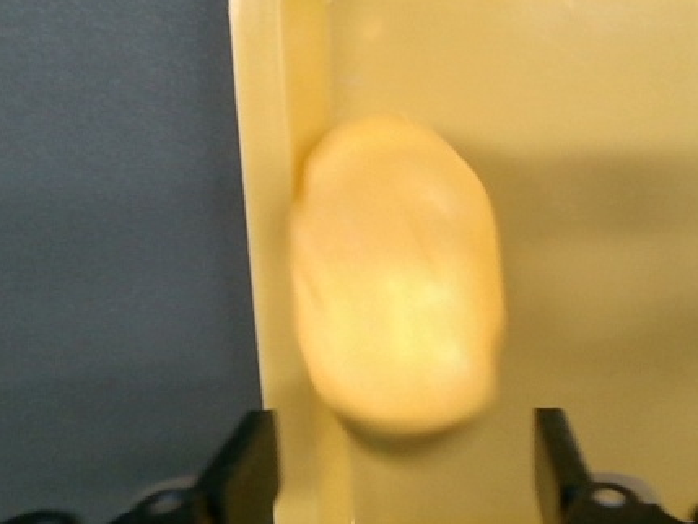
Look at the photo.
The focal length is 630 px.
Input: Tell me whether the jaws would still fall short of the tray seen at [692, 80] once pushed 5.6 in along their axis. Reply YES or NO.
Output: NO.
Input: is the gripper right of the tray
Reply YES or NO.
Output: NO.
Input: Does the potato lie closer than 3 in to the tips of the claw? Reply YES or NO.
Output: YES.
